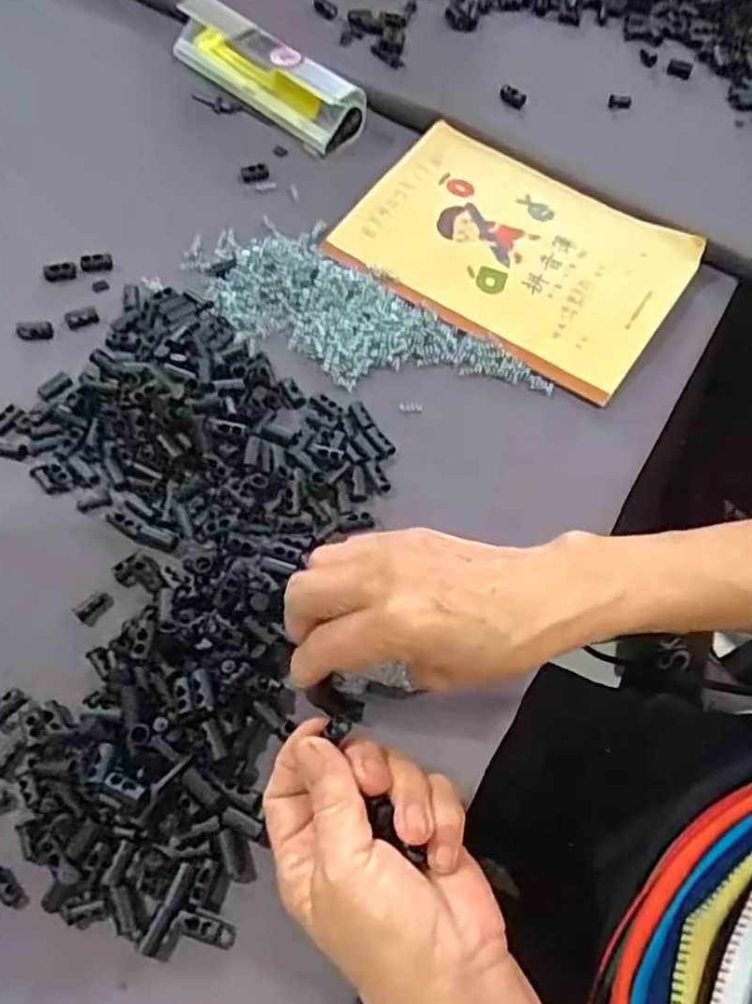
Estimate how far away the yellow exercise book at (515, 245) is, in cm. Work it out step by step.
Endpoints: (385, 174), (659, 330)
Physical span ≈ 20.1 cm
Apparent span = √((659 − 385)² + (330 − 174)²) = 315 px
Focal length ≈ 700 px
Depth = focal length × physical span / apparent span = 700 × 20.1 / 315 = 44.7 cm
